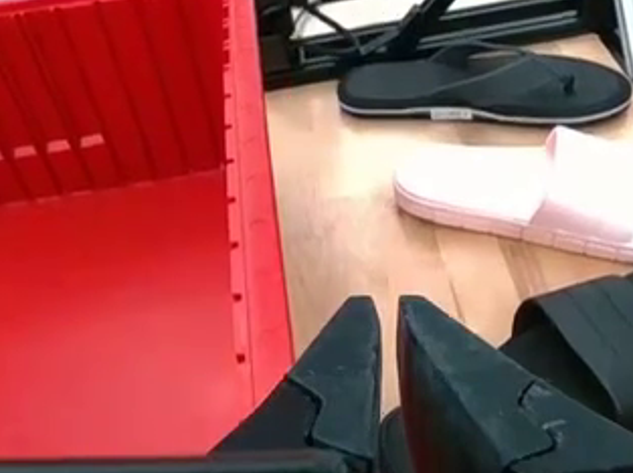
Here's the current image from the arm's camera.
est. length of the flip-flop at (x=492, y=83) - 287 mm.
less depth (the pale pink slide vs the flip-flop at (x=492, y=83)) - The pale pink slide.
